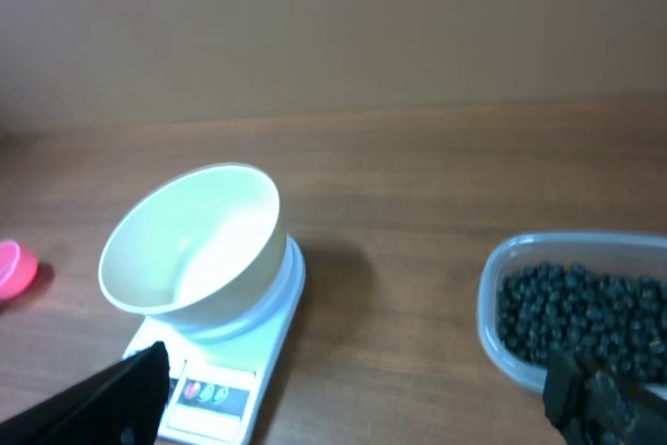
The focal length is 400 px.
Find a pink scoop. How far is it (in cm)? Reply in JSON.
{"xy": [6, 266], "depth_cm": 52.4}
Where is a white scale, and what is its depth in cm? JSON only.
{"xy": [224, 359], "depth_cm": 35.2}
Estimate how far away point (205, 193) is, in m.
0.421
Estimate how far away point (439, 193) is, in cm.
45.9
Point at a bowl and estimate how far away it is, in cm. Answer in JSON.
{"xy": [193, 251], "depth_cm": 42.5}
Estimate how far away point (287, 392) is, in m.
0.343
